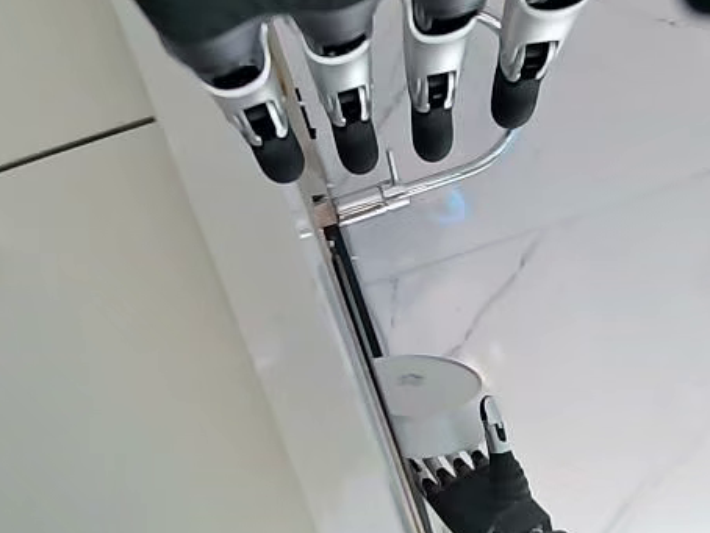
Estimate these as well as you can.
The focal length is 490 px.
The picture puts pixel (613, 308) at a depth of 79.1 centimeters.
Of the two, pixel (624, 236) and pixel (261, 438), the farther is pixel (624, 236).
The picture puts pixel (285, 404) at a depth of 25.2 centimeters.
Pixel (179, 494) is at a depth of 31.8 centimeters.
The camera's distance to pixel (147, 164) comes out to 27.7 centimeters.
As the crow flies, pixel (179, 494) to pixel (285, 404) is 12.2 centimeters.
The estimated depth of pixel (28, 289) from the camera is 29.4 centimeters.
